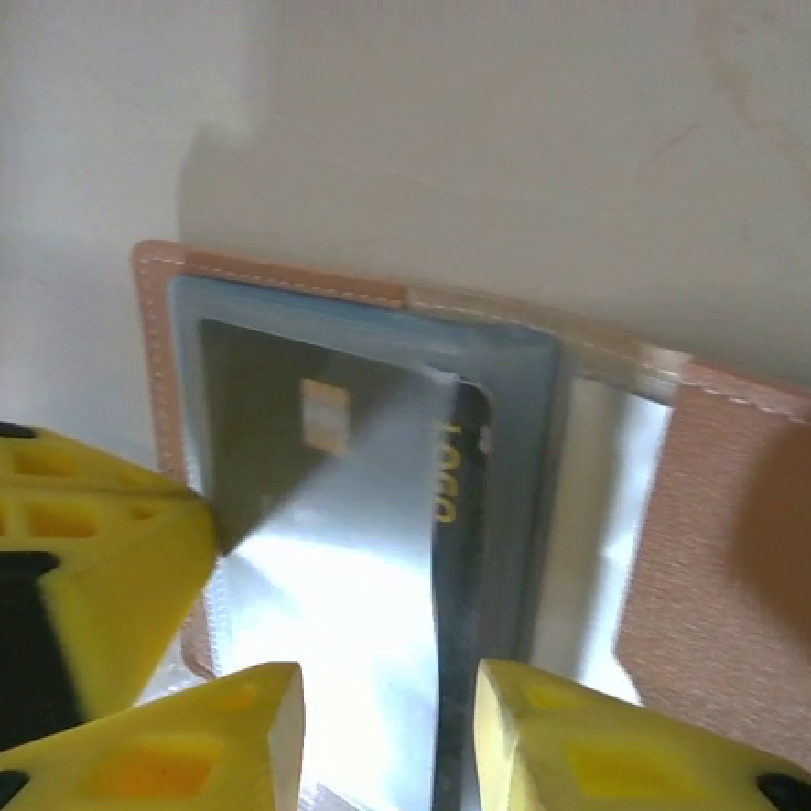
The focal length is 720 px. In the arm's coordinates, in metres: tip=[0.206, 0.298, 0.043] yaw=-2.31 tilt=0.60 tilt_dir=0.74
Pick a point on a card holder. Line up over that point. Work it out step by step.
Card holder: at (793, 621)
Going straight down, the gripper lands at: (447, 637)
Offset right in the picture ≈ 0.041 m
Offset up in the picture ≈ 0.012 m
Picture right, in the arm's axes = (cos(yaw), sin(yaw)) = (cos(-2.31), sin(-2.31)) = (-0.674, -0.739)
Picture up, in the arm's axes = (-sin(yaw), cos(yaw)) = (0.739, -0.674)
Move = offset right * picture right + offset up * picture up = 0.041 * (-0.674, -0.739) + 0.012 * (0.739, -0.674) = (-0.019, -0.038) m
Target = tip + move = (0.206, 0.298) + (-0.019, -0.038) = (0.187, 0.260) m
Length of the move = sqrt((-0.019)^2 + (-0.038)^2) = 0.042 m
Lined up before the move (within 0.02 m)? 0.042 >= 0.02, so no
